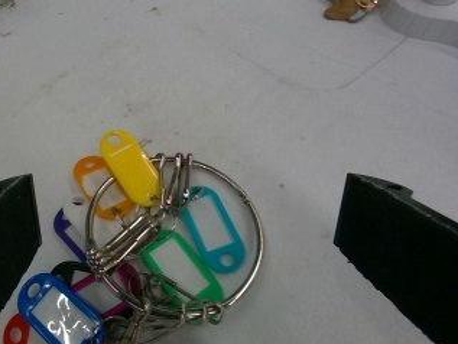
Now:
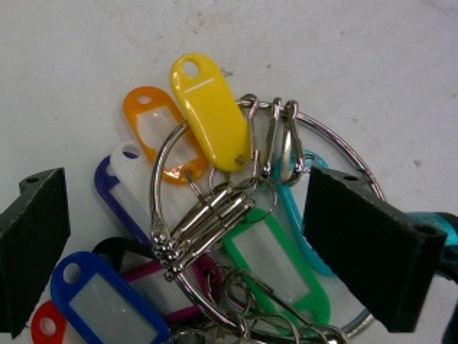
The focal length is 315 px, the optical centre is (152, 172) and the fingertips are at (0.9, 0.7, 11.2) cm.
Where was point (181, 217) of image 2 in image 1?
[110, 239]
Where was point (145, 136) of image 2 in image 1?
[88, 189]
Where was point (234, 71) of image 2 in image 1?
[153, 139]
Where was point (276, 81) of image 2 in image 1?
[182, 143]
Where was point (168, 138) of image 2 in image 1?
[101, 186]
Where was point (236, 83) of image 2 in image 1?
[154, 147]
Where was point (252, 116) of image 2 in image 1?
[161, 167]
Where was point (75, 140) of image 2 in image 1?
[41, 199]
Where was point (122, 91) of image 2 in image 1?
[74, 161]
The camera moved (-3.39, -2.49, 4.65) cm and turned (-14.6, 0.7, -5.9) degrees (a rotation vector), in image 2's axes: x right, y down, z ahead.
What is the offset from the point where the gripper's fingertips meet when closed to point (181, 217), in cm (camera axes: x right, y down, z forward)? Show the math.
In image 1: (110, 239)
Lens distortion: small
Without the rotation = (110, 239) rotated by (14.6, -0.7, 5.9) degrees = (104, 153)
Parallax in x = 104 - 181 = -77 px
Pixels from centre = 104 - 152 = -48 px
Depth = (focal length * move right - pixels from centre * move ahead) / parallax = (315 * (-3.39) - (-48) * 4.65) / (-77) = (-1067.85 - (-223.2)) / (-77) = -844.65 / (-77) = 11.0 cm
Right of the camera = (x - centre x) * depth / focal length = (181 - 152) * 11.0 / 315 = 1.0 cm
Down from the camera = (y - centre y) * depth / focal length = (217 - 172) * 11.0 / 315 = 1.6 cm
Offset = (right, down, depth) - fingertips = (1.0, 1.6, 11.0) - (0.9, 0.7, 11.2) = (0.1, 0.9, -0.2) cm
If I closed now, would that point be between the fingertips? yes
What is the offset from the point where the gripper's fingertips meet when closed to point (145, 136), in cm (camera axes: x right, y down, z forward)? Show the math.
In image 1: (88, 189)
Lens distortion: small
Without the rotation = (88, 189) rotated by (14.6, -0.7, 5.9) degrees = (85, 101)
Parallax in x = 85 - 145 = -60 px
Pixels from centre = 85 - 152 = -67 px
Depth = (focal length * move right - pixels from centre * move ahead) / parallax = (315 * (-3.39) - (-67) * 4.65) / (-60) = (-1067.85 - (-311.55)) / (-60) = -756.3 / (-60) = 12.6 cm
Right of the camera = (x - centre x) * depth / focal length = (145 - 152) * 12.6 / 315 = -0.3 cm
Down from the camera = (y - centre y) * depth / focal length = (136 - 172) * 12.6 / 315 = -1.4 cm
Offset = (right, down, depth) - fingertips = (-0.3, -1.4, 12.6) - (0.9, 0.7, 11.2) = (-1.2, -2.1, 1.4) cm
If I closed now, would that point be between the fingertips? no
